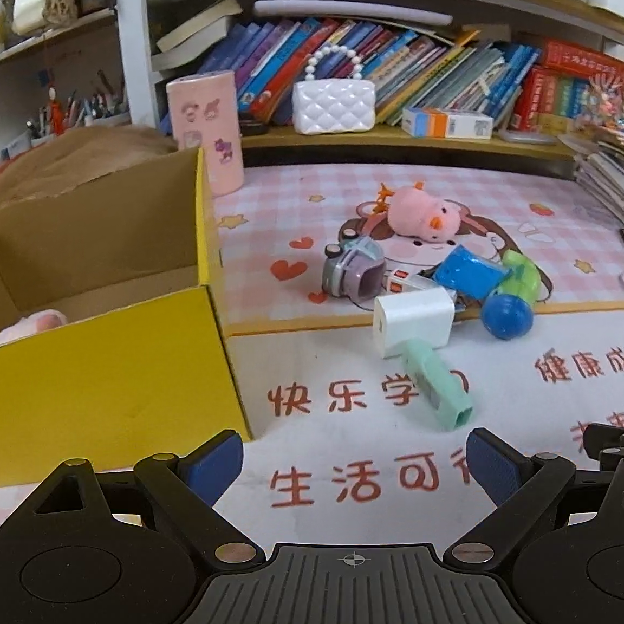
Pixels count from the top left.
| the pink cylinder at (205, 131)/the bookshelf at (408, 88) farther from lens | the bookshelf |
| larger camera distance the yellow cardboard box at (82, 386) or the blue packet at (468, 272) | the blue packet |
| the pink plush pig at (423, 217) compared to the white charger at (413, 320), nearer | the white charger |
| front-most of the mint green tube at (435, 386), the white quilted bag at (333, 104) | the mint green tube |
